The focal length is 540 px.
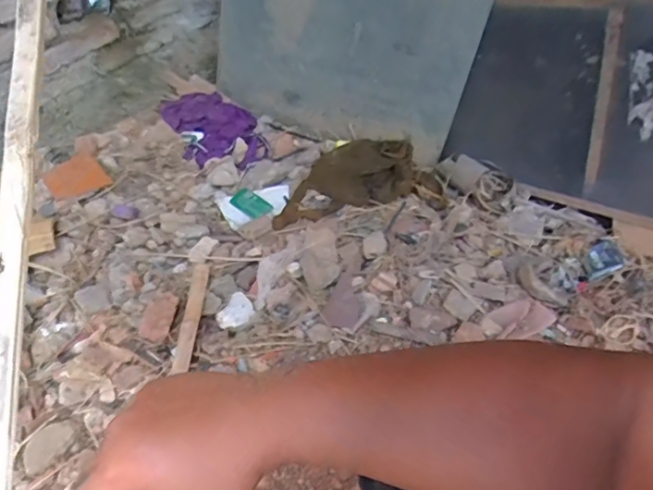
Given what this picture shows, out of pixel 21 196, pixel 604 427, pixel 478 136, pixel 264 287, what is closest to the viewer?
pixel 604 427

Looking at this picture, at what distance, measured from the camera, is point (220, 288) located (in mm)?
1037

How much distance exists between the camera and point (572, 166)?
1012 millimetres

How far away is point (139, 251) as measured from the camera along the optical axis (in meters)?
1.120

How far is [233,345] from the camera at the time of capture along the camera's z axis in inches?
38.06

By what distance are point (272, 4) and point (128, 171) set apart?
21.04 inches

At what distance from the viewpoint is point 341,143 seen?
4.156ft

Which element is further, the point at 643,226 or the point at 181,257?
the point at 181,257

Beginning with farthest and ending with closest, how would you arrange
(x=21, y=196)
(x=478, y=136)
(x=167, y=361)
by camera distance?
1. (x=478, y=136)
2. (x=167, y=361)
3. (x=21, y=196)

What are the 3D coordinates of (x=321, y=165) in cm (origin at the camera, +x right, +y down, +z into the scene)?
(-1.1, -17.7, 120.3)

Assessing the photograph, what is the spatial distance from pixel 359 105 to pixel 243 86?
416 mm

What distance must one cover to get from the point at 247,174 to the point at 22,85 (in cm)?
87.8

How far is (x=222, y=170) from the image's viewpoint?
50.34 inches

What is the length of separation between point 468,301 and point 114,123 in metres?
0.997

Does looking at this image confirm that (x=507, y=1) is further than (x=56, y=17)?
No

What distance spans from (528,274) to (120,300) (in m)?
0.751

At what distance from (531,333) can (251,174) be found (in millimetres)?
696

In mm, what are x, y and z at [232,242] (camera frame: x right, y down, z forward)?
(-199, -5, 1141)

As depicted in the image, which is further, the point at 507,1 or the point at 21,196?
the point at 507,1

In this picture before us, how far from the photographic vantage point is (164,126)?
139.1 centimetres

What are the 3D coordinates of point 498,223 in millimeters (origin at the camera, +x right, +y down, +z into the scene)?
(346, -44, 1080)

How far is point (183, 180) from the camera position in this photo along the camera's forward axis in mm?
1264

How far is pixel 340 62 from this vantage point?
1.287m
